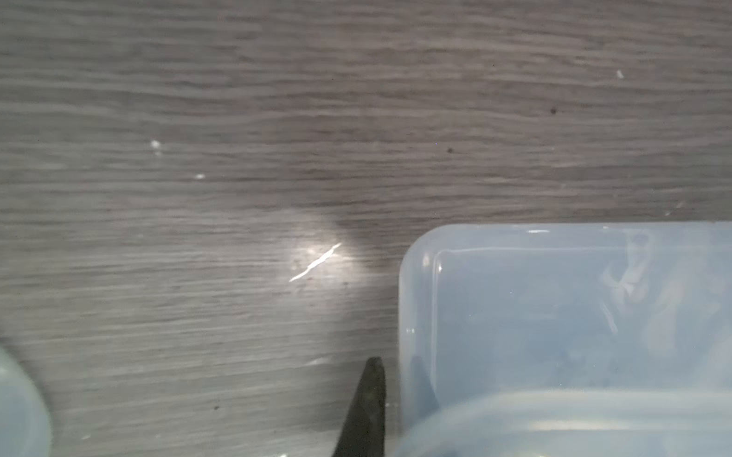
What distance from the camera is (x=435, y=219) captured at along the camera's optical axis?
0.345ft

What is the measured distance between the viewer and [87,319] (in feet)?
0.369

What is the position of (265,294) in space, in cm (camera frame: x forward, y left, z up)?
(11.5, 3.5, -2.1)

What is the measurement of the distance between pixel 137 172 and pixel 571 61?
4.92 inches

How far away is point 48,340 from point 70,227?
46 mm

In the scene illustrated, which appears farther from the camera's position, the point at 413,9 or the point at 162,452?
the point at 162,452

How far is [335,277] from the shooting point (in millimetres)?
114

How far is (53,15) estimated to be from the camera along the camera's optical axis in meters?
0.071

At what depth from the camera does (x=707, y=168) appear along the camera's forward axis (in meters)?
0.101

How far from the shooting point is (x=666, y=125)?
0.093 meters

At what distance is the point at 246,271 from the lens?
109mm

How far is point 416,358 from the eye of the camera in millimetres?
135

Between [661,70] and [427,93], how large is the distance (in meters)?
0.073

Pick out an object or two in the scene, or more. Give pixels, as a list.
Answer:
- lunch box (610, 318)

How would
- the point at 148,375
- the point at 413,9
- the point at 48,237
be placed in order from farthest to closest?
the point at 148,375
the point at 48,237
the point at 413,9

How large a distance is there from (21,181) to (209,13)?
0.067 m

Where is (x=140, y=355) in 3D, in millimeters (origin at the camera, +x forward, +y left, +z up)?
(123, 81, -43)

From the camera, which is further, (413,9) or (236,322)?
(236,322)
